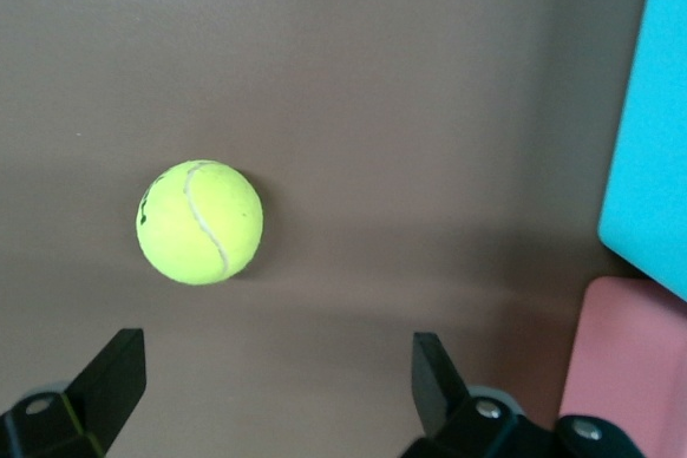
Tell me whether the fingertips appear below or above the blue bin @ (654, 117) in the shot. Below.
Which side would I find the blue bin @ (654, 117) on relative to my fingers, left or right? right
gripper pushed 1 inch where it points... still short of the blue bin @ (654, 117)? Yes.
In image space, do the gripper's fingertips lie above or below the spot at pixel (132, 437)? Above.
